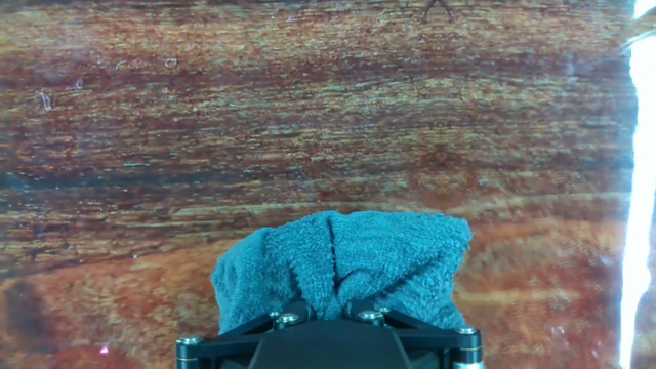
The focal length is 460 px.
[request] Find the distance between pixel (99, 157) and the camera. In centimetres, please. Round it.
[reply] Roughly 32 cm.
[request] Point to the wood grain, then give the depth in centimetres. (Use "missing" if it's out of view.)
[reply] (309, 113), 33 cm
[request] Depth estimate for pixel (27, 15), please. In centimetres, please. Round it.
[reply] Roughly 32 cm.
